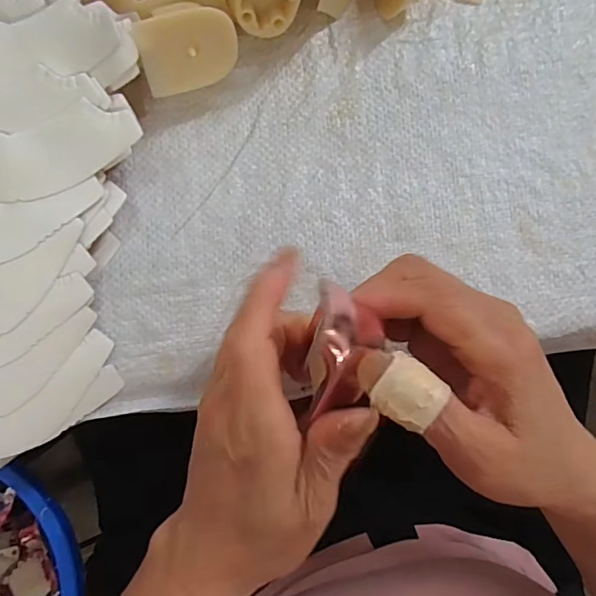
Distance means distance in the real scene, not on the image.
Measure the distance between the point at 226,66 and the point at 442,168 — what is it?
129mm

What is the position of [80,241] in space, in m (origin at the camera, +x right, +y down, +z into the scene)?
(-0.109, -0.028, 0.241)

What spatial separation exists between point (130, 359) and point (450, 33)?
25.5 centimetres

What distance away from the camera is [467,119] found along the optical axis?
28.1cm

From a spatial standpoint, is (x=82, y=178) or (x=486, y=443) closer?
(x=486, y=443)

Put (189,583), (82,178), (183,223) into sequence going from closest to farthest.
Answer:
(189,583) < (82,178) < (183,223)

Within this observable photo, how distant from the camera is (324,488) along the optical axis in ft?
0.60

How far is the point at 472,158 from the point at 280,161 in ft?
0.35

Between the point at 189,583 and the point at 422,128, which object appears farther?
the point at 422,128

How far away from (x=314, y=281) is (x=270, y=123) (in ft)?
0.30

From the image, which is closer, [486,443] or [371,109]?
[486,443]

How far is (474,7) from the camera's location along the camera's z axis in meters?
0.28

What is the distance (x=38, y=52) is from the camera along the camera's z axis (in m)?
0.22

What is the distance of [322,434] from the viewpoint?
17.9 centimetres

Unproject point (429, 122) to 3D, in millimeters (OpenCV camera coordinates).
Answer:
(74, -99, 279)

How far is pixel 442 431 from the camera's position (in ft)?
0.56

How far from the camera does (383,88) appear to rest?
0.912 ft

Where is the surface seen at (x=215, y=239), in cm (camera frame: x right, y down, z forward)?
(-4.5, -3.2, 26.5)

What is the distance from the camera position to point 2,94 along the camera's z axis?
22.3 centimetres

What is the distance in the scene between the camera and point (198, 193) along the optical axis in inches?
10.52

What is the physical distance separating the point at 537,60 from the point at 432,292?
0.632 feet

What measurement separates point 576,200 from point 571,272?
0.136 feet

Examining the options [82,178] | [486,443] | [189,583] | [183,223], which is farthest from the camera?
[183,223]
